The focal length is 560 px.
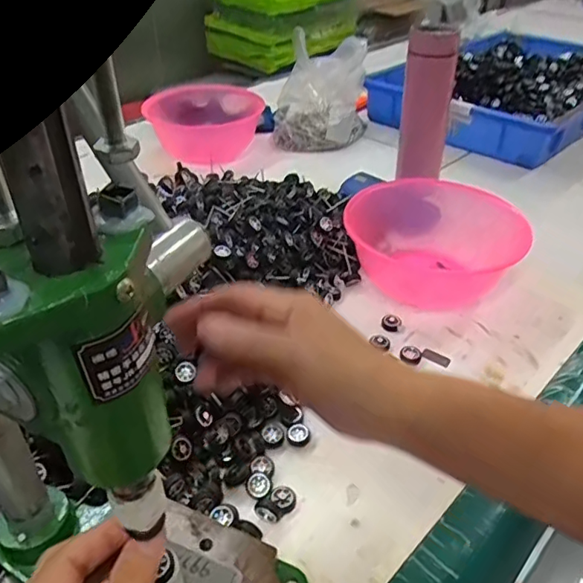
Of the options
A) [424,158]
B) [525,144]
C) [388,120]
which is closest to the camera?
[424,158]

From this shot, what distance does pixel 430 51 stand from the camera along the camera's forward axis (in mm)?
724

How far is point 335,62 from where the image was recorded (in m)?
1.03

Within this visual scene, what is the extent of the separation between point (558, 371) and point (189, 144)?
27.82 inches

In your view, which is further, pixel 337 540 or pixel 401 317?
pixel 401 317

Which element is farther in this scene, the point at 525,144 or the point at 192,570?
the point at 525,144

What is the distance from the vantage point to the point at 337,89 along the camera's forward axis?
3.234 ft

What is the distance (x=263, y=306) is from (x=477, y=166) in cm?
77.4

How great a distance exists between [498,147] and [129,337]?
0.86 metres

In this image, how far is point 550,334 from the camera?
1.877 ft

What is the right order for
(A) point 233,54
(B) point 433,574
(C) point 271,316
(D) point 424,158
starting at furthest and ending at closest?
(A) point 233,54 → (D) point 424,158 → (B) point 433,574 → (C) point 271,316

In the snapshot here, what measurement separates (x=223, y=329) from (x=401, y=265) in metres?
0.40

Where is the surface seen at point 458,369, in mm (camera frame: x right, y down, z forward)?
(160, 75, 535)

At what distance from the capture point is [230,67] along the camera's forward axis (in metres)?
2.64

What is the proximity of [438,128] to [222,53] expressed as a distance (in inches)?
82.81

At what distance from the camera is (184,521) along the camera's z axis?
375mm

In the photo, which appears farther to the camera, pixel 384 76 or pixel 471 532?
pixel 384 76

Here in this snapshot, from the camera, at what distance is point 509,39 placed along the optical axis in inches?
55.64

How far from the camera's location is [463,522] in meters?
0.41

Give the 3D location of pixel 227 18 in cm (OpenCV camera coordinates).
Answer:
(-28.0, -120.6, 247.0)

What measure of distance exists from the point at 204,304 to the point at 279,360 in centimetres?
5.9

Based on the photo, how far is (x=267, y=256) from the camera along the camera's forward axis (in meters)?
0.61

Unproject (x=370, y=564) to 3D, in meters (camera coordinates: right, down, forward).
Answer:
(0.054, 0.187, 0.384)
